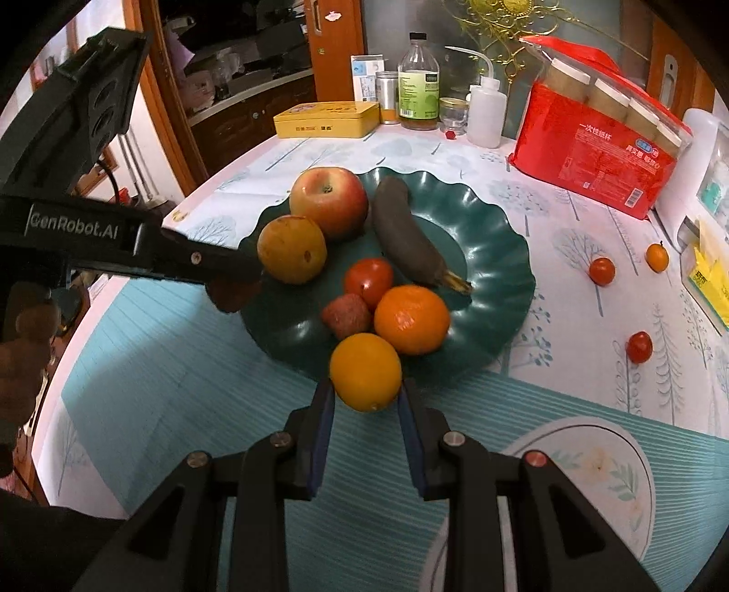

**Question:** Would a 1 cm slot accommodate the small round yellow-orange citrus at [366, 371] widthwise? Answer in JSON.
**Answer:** {"result": false}

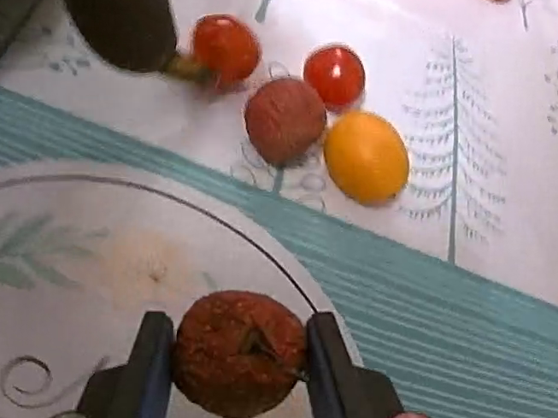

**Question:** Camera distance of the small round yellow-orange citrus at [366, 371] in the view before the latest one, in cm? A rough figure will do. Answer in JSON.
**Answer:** {"result_cm": 11}

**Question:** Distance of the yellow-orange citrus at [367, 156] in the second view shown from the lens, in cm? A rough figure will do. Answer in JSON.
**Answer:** {"result_cm": 19}

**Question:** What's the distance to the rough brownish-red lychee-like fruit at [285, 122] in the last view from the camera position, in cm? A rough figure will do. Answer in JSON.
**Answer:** {"result_cm": 19}

